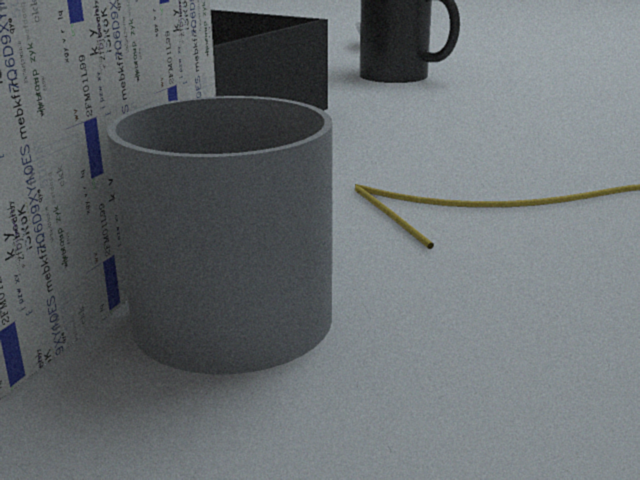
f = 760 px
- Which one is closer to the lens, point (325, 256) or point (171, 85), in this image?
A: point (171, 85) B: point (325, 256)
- B
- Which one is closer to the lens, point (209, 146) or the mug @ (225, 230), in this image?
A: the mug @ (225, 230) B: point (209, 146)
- A
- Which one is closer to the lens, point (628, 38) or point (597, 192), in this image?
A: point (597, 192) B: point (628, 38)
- A
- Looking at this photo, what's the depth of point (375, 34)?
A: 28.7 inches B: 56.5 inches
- A
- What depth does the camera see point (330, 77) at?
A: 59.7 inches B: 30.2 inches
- B
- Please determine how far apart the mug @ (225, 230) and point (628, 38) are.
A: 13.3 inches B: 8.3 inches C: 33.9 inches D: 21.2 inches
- C
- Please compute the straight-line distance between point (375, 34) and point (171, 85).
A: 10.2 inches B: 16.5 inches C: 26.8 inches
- B
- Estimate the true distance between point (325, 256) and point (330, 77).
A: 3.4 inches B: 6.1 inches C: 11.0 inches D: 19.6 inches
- D
